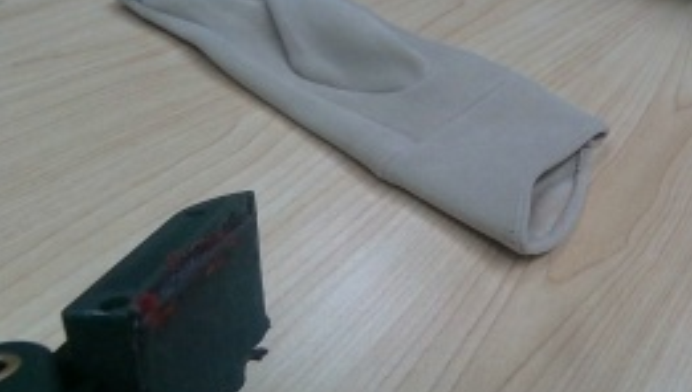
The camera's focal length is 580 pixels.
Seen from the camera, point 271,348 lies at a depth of 15.3cm.
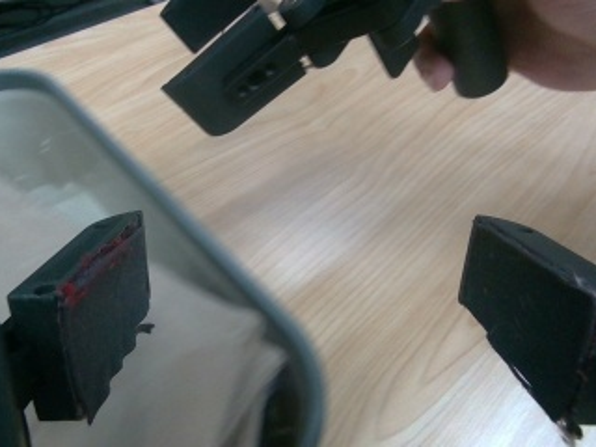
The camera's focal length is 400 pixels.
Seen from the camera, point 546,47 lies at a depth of 17.3cm.
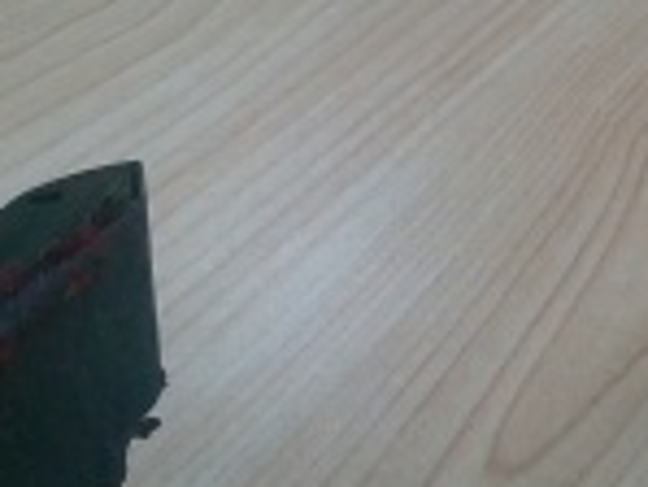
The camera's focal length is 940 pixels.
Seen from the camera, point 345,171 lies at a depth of 18.1cm.
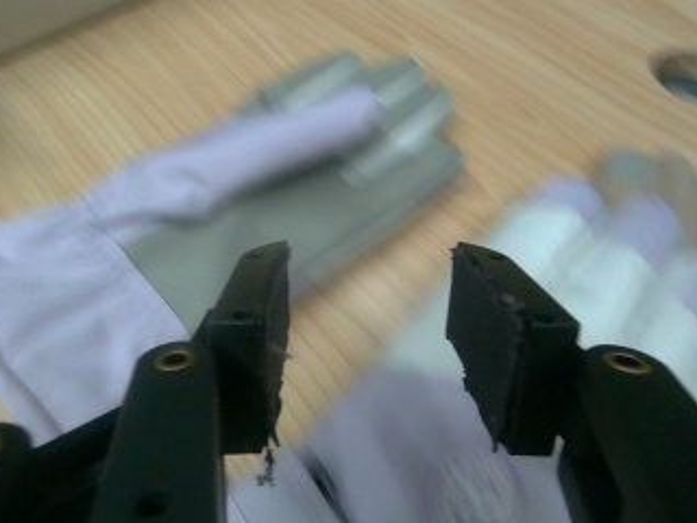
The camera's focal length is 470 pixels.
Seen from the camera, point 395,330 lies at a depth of 20.6cm.
